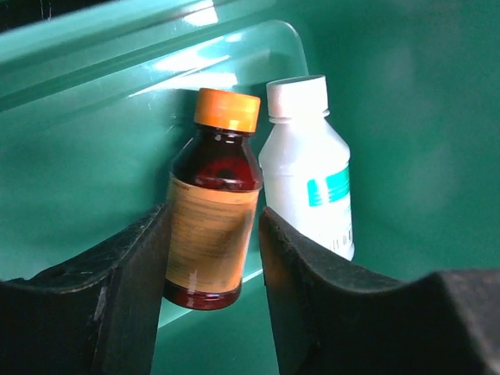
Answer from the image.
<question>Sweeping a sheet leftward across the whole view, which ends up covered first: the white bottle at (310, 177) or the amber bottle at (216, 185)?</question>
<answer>the white bottle</answer>
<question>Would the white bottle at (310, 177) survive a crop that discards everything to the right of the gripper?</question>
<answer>no</answer>
